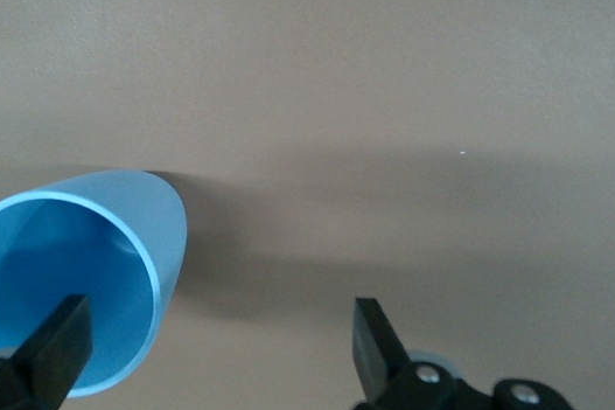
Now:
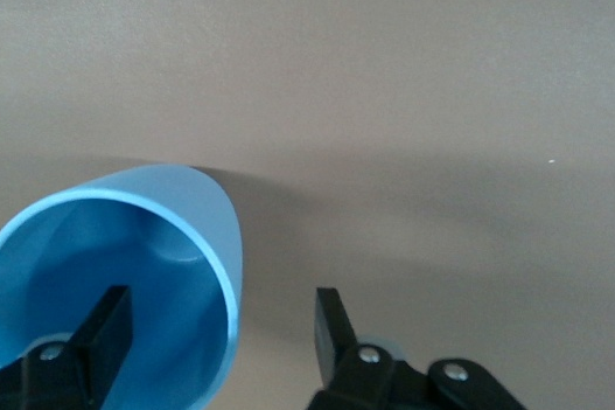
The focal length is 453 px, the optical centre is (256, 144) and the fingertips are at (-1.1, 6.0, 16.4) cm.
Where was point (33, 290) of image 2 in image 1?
[3, 277]
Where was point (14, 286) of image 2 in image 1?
out of view
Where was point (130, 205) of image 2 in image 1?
[76, 204]
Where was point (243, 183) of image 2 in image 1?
[204, 185]
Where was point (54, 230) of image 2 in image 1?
[19, 226]
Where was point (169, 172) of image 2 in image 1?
[121, 176]
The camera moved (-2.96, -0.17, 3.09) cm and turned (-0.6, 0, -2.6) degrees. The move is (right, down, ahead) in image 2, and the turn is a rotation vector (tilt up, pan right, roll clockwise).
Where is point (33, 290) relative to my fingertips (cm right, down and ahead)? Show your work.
Match in image 1: (3, 277)
Lens distortion: small
With the camera's turn undone = (3, 277) rotated by (0.6, 0, 2.6) degrees = (-2, 260)
Disparity in x = -2 - 33 = -35 px
Pixels from centre = -2 - 256 = -258 px
Depth = (focal length * move right - pixels from centre * move ahead) / disparity = (453 * (-2.96) - (-258) * 3.09) / (-35) = (-1340.88 - (-797.22)) / (-35) = -543.66 / (-35) = 15.5 cm
Right of the camera = (x - centre x) * depth / focal length = (33 - 256) * 15.5 / 453 = -7.6 cm
Down from the camera = (y - centre y) * depth / focal length = (290 - 144) * 15.5 / 453 = 5.0 cm
Offset = (right, down, depth) - fingertips = (-7.6, 5.0, 15.5) - (-1.1, 6.0, 16.4) = (-6.5, -1.0, -0.9) cm
Would the fingertips close on that exact spot? no
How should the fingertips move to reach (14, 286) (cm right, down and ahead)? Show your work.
Match in image 1: out of view, so can't triangulate
Depth by eye ~ 14.6 cm
Right of the camera = (x - centre x) * depth / focal length = (14 - 256) * 14.6 / 453 = -7.8 cm
Down from the camera = (y - centre y) * depth / focal length = (286 - 144) * 14.6 / 453 = 4.6 cm
Offset = (right, down, depth) - fingertips = (-7.8, 4.6, 14.6) - (-1.1, 6.0, 16.4) = (-6.7, -1.4, -1.8) cm
Would the fingertips close on that exact spot? no
